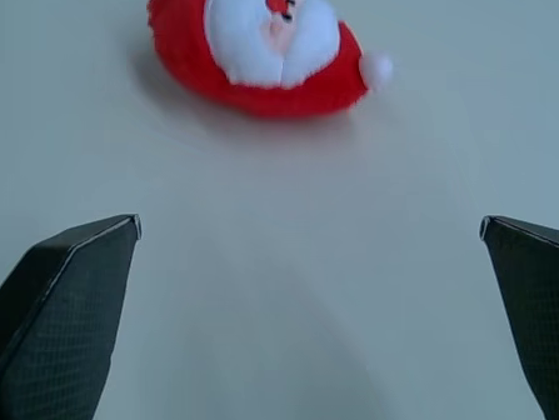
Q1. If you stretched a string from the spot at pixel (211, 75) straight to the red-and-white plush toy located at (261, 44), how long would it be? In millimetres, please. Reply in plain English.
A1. A straight line from the spot at pixel (211, 75) to the red-and-white plush toy located at (261, 44) would be 21 millimetres long.

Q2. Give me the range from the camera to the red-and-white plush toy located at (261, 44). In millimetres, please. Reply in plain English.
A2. The red-and-white plush toy located at (261, 44) has a depth from the camera of 171 millimetres.

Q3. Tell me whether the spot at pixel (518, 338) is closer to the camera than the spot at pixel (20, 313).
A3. No

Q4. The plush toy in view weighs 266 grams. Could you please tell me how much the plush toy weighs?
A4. The plush toy weighs 266 grams.

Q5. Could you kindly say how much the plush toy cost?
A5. I can't tell from the photo.

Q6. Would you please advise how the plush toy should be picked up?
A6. Grasp it gently around its soft body, and avoid pulling on the small white pom-pom.

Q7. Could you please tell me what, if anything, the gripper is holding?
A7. The gripper is not holding anything; its jaws are open and apart.

